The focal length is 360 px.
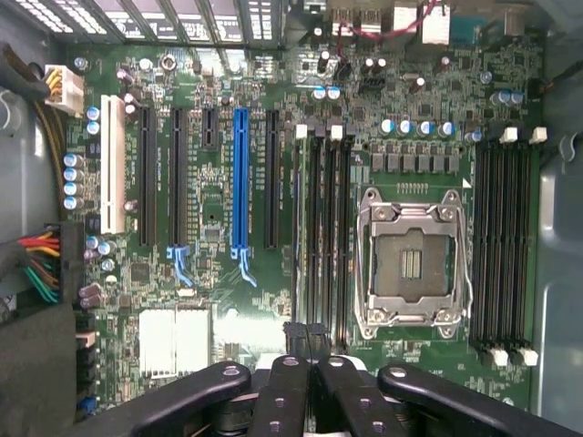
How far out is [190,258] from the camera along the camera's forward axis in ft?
0.795

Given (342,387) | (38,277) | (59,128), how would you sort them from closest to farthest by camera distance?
(342,387), (38,277), (59,128)

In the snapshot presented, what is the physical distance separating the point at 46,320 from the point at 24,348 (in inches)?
0.77

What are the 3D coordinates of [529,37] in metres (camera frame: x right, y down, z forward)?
(0.167, -0.129, 0.248)

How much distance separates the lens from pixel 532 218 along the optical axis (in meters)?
0.250

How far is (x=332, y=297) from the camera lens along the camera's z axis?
0.246 metres

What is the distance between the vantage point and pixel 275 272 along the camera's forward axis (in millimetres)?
245

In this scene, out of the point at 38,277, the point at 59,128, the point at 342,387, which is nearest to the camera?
the point at 342,387

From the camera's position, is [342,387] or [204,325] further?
[204,325]

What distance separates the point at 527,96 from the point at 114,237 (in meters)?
0.302

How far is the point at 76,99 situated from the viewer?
0.745 feet

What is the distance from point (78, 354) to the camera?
0.234 m

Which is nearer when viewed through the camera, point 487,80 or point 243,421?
point 243,421

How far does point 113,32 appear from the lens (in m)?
0.221

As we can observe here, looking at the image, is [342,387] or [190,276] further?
[190,276]

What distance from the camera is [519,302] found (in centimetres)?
25.0

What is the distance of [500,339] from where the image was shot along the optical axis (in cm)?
24.8

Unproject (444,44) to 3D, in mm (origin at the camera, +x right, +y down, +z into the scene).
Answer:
(93, -108, 215)

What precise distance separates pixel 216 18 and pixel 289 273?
163 mm

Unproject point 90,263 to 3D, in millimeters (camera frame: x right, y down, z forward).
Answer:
(-135, 27, 239)

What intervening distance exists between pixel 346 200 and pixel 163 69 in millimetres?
150

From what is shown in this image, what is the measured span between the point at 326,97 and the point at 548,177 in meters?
0.165

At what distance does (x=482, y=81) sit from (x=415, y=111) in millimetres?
51
